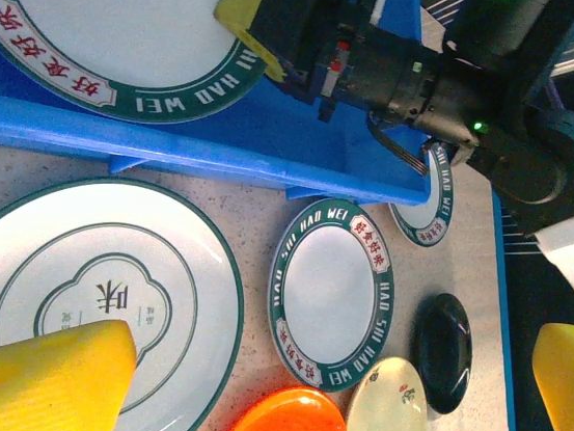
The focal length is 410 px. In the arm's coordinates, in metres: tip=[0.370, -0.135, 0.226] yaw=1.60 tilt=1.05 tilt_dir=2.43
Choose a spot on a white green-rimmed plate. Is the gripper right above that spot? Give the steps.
White green-rimmed plate: pixel (113, 27)
Where the gripper would land: (55, 309)
Error right in the image ~ -0.001 m
Error up in the image ~ 0.163 m
Image right, in the arm's axes = (cos(yaw), sin(yaw)) = (cos(1.60), sin(1.60)) = (-0.029, 1.000)
Image up, in the arm's axes = (-sin(yaw), cos(yaw)) = (-1.000, -0.029)
Move = error right * image right + error up * image up = -0.001 * (-0.029, 1.000) + 0.163 * (-1.000, -0.029) = (-0.163, -0.006) m
Target = tip + move = (0.370, -0.135) + (-0.163, -0.006) = (0.207, -0.141) m
Length of the move = sqrt((-0.163)**2 + (-0.006)**2) = 0.163 m
Lined up (within 0.02 m)? 0.163 >= 0.02, so no
